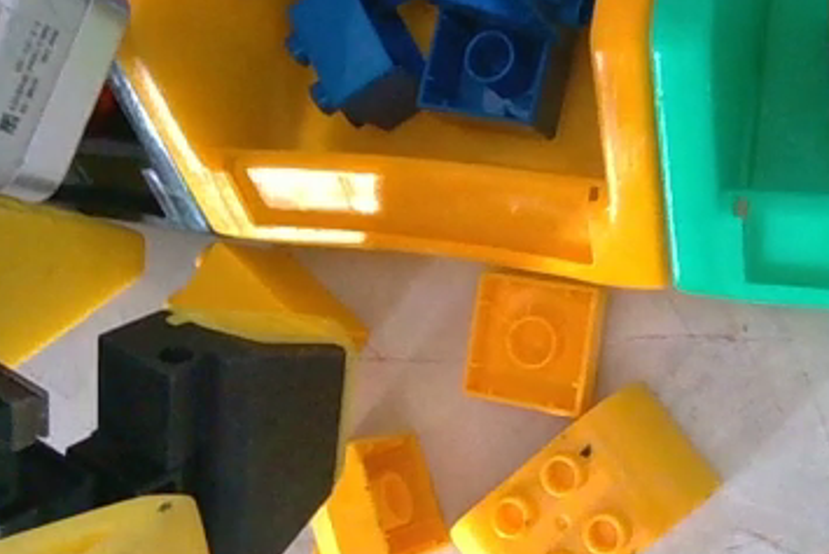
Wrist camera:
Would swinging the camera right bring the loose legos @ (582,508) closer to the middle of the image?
yes
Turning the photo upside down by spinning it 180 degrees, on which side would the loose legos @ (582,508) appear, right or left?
left
